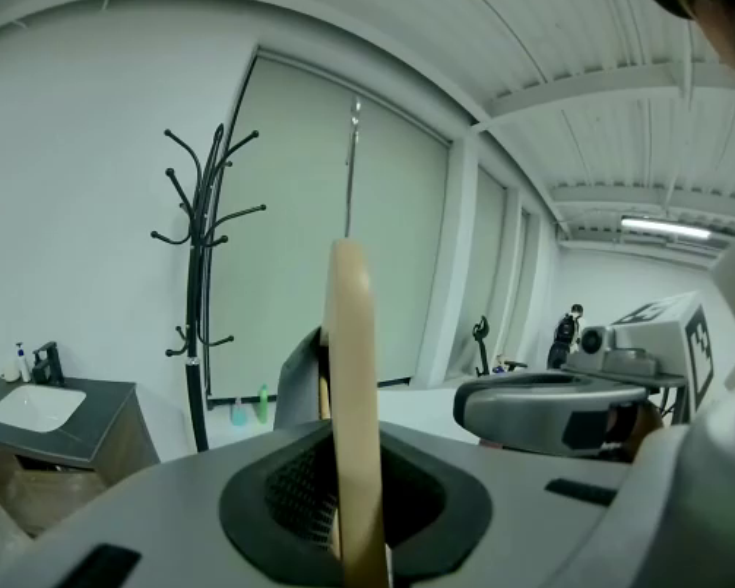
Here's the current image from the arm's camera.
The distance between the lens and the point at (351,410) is 73 mm.
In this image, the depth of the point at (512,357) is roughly 2496 mm.
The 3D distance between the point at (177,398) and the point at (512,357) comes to 3254 mm.
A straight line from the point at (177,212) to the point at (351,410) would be 1025 mm long.
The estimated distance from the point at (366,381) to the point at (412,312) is 1569 mm.
